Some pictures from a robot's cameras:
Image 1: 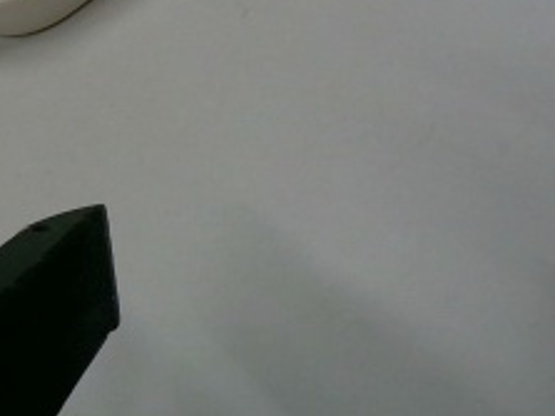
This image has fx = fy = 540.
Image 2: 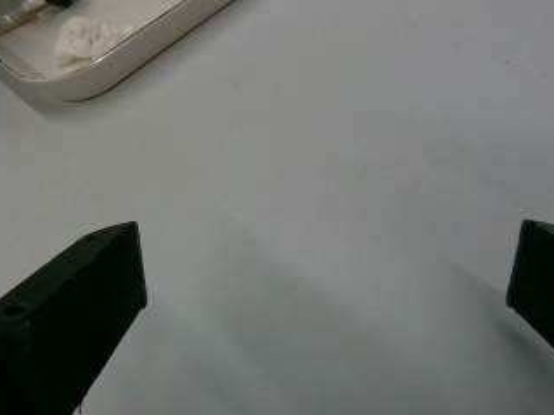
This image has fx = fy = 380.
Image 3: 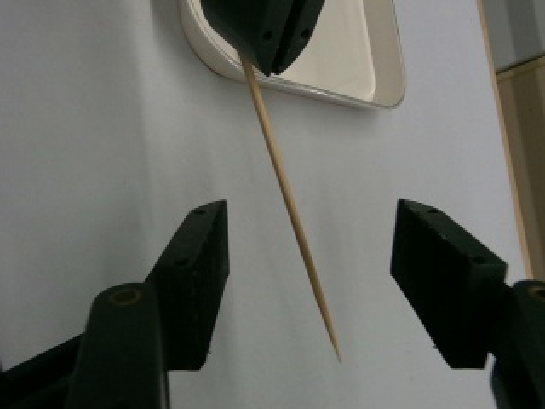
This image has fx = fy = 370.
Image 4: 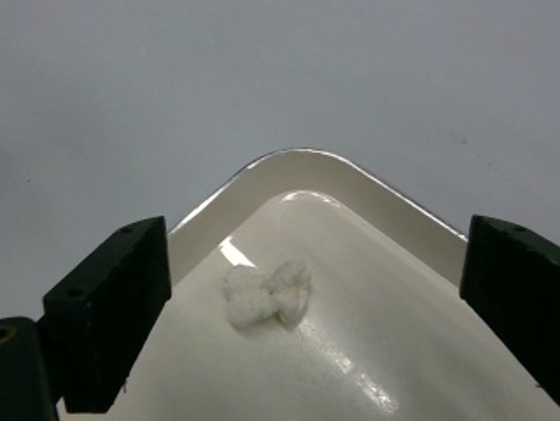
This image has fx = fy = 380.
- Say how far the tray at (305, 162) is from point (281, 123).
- Approx. 4.0 centimetres
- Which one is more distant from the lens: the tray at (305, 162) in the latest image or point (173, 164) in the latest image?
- Point (173, 164) in the latest image
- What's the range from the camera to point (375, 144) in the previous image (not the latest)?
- Approx. 23.0 centimetres
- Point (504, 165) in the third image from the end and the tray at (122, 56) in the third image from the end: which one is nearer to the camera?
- Point (504, 165) in the third image from the end
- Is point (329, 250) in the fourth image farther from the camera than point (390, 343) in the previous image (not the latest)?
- Nope
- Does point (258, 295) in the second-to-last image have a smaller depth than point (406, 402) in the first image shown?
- Nope
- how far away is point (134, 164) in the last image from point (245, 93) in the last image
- Approx. 6.4 centimetres
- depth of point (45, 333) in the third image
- Approx. 10.4 centimetres
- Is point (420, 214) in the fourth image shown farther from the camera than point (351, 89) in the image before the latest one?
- Nope
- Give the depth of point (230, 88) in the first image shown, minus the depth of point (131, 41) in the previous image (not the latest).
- 2.1 centimetres
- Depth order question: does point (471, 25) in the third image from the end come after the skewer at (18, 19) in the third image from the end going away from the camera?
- Nope
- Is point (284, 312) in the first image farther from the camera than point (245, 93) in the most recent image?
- Nope
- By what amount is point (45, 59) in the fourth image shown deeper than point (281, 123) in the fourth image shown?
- Approx. 3.8 centimetres
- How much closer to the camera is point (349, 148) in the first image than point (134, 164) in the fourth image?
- 3.5 centimetres
